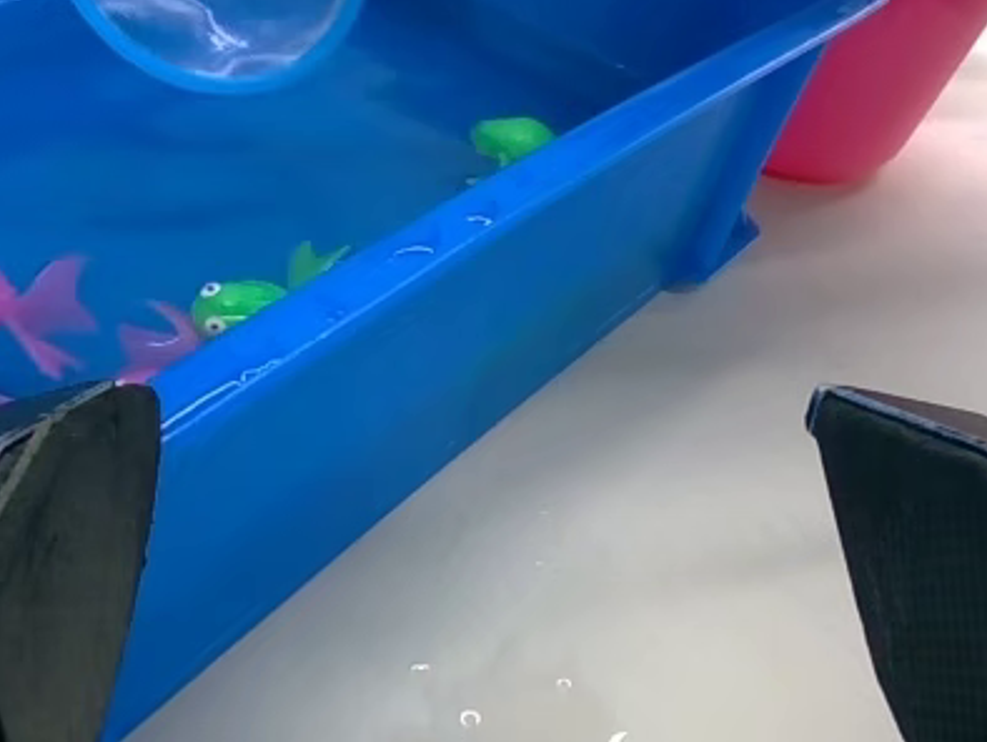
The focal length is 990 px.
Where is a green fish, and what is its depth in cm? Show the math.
Location: (499, 136)
Endpoints: (479, 151), (540, 121)
Span in pixels = √((540 - 479)² + (151 - 121)²) = 68 px
True span ≈ 2.0 cm
Distance from the camera = focal length × true span / span in pixels = 990 × 2.0 / 68 = 29.1 cm
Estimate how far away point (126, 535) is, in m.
0.088
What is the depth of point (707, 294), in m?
0.296
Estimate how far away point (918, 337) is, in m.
0.301
